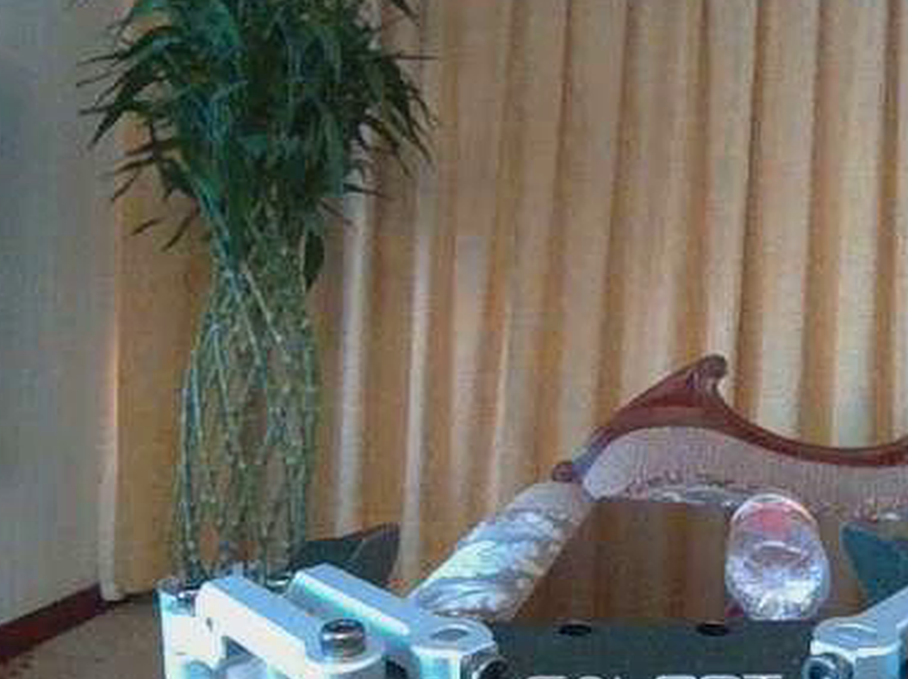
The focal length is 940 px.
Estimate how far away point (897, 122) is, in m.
2.52
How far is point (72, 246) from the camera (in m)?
2.63
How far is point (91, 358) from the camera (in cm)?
273.2
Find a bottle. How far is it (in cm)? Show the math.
Location: (778, 553)
Edge pixels: (725, 557), (828, 557)
Size in pixels = 828 - 725 = 103 px
True size ~ 6.4 cm
Depth = focal length * true size / size in pixels = 940 * 6.4 / 103 = 58.4 cm
